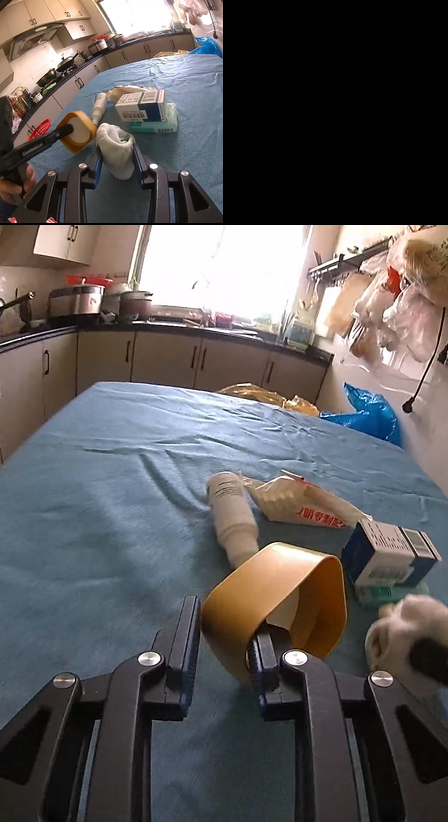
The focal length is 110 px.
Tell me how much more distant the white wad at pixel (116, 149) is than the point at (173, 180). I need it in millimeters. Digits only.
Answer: 39
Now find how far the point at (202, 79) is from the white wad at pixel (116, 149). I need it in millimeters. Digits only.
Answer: 279
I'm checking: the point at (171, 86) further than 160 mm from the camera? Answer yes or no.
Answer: Yes.
